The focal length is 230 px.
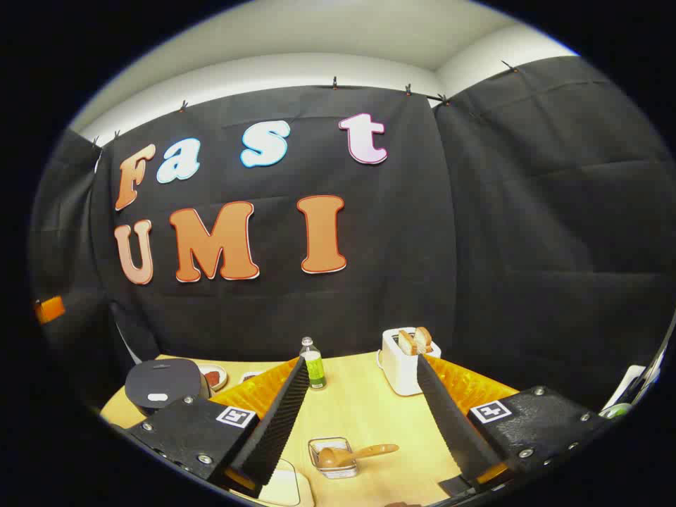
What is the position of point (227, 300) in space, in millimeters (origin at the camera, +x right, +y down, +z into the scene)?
(-428, 198, 774)

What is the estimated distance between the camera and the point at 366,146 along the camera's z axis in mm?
826

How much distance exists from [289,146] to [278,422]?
0.922 metres

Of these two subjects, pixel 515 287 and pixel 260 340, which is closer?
pixel 515 287

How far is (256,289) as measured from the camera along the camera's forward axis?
2.605 feet

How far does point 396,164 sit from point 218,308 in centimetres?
97.0

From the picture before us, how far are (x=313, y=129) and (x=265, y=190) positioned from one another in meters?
0.349

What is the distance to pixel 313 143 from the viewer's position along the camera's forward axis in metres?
0.800

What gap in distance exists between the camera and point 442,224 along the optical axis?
0.882 meters

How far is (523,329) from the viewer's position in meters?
0.540

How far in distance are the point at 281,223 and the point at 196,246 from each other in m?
0.354

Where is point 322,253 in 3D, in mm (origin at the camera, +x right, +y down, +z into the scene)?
(-58, 1, 823)

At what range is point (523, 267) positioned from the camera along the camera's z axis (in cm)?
57.1

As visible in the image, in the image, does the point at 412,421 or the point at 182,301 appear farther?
the point at 182,301

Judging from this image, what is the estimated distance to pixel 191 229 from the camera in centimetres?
73.4

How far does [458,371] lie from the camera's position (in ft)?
0.332

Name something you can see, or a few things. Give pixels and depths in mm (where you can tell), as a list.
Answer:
- small bottle [313, 362]: 563 mm
- table [363, 415]: 437 mm
- small clear container [332, 456]
- white toaster [407, 359]: 476 mm

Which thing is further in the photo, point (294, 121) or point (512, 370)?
point (294, 121)
